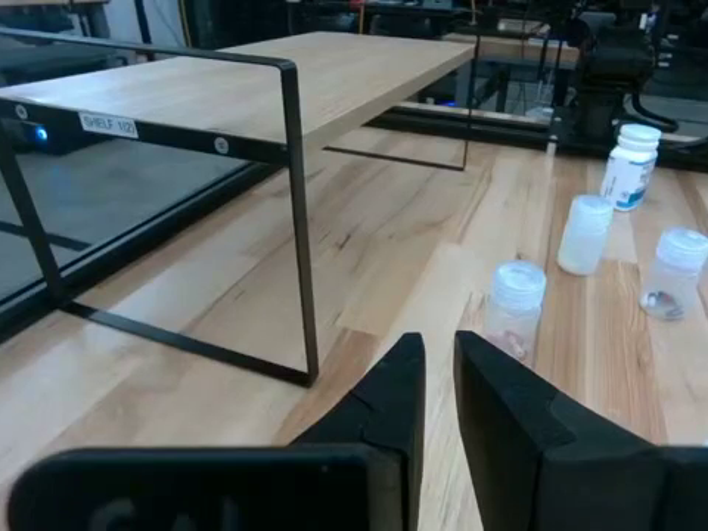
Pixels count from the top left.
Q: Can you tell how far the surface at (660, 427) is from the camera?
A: Approximately 256 mm
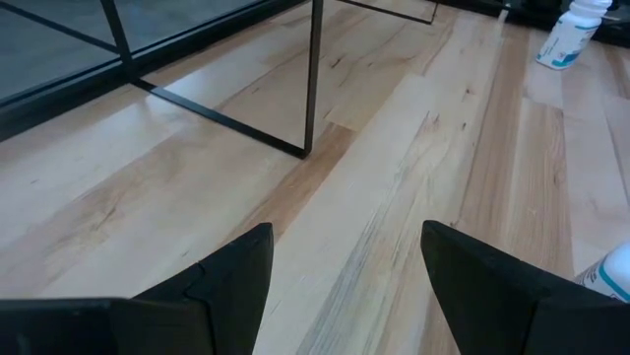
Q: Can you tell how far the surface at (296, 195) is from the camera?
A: Approximately 232 mm
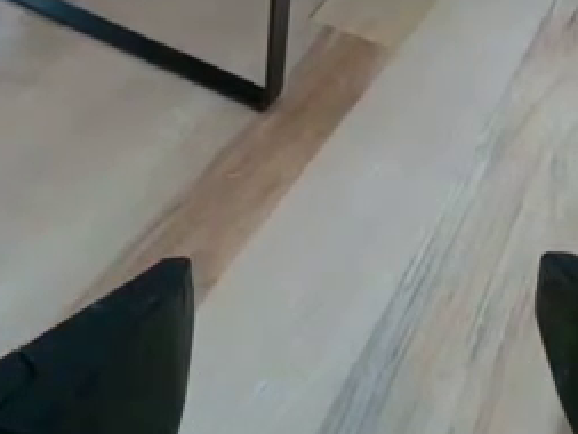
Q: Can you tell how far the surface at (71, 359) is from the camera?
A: Approximately 74 mm
